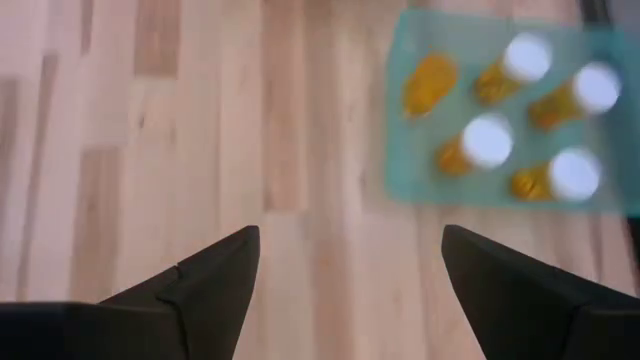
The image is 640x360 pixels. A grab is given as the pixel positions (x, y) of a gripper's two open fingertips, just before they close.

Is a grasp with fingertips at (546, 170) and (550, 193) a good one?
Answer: No

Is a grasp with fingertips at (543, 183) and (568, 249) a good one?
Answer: No

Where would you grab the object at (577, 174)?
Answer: [[539, 149], [562, 214]]

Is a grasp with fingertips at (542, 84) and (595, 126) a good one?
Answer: Yes

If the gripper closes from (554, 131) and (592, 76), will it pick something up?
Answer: Yes

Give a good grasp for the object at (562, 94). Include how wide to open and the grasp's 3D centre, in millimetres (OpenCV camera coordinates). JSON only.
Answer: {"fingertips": [[554, 74], [588, 128]], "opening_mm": 69, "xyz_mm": [270, -87, 347]}

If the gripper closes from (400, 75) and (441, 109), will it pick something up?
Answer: Yes

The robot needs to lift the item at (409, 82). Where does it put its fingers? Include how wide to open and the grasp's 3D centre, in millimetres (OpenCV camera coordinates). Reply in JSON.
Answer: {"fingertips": [[400, 70], [445, 109]], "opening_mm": 60, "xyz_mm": [105, -93, 330]}

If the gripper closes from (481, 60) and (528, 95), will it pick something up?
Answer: Yes

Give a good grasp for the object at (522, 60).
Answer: [[487, 49], [528, 97]]

